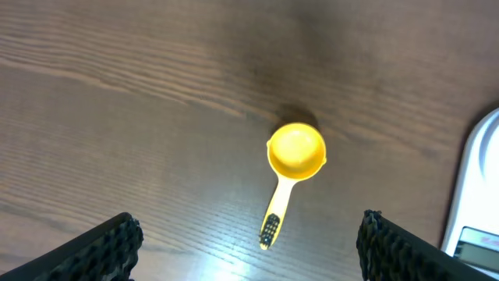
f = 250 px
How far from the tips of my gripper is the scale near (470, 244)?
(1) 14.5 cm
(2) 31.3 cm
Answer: (2)
